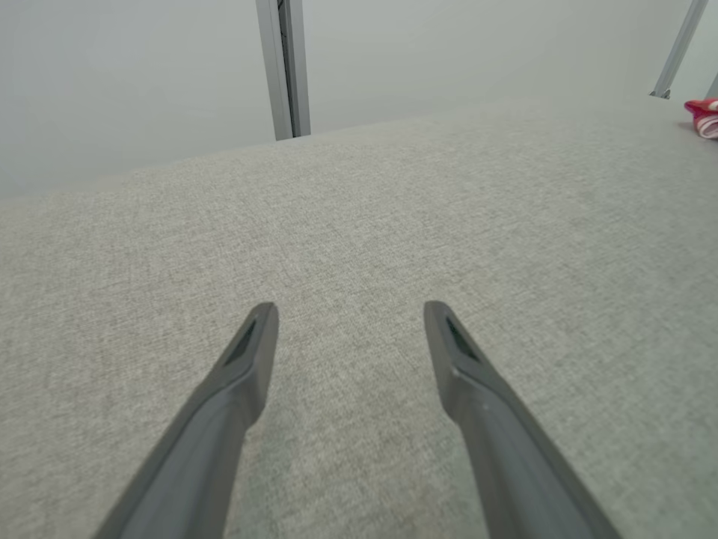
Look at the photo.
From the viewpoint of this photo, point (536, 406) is 11.1 centimetres away.
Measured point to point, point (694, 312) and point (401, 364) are 12.7 centimetres apart.
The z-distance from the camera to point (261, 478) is 9.6 centimetres.
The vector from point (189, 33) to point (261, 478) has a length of 55.1 centimetres.
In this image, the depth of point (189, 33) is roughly 47.0 centimetres.
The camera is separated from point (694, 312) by 14.5 centimetres.
